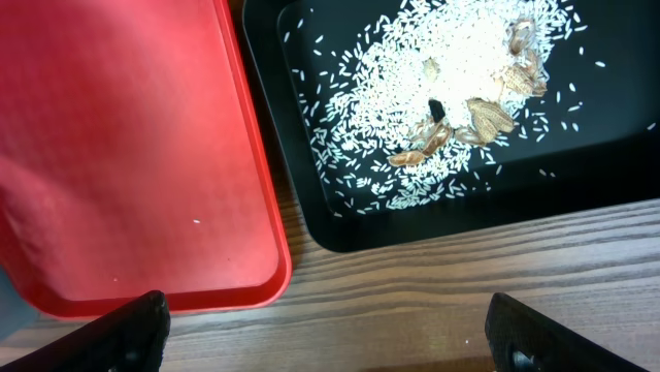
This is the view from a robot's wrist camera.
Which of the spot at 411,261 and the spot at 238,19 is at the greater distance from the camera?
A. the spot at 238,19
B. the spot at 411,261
B

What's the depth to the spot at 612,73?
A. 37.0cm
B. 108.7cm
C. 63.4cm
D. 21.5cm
D

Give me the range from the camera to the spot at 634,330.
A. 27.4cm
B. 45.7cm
A

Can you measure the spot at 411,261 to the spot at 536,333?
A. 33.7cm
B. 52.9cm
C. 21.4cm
C

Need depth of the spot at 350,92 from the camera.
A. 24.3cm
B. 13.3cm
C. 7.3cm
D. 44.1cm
A

